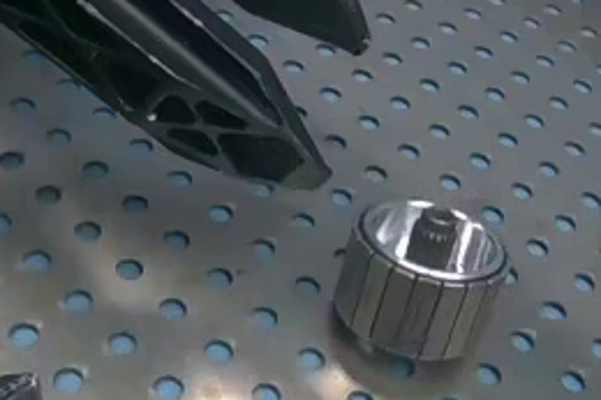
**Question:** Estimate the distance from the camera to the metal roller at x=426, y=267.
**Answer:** about 21.5 cm

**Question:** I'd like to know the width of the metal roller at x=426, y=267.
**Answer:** about 3.6 cm

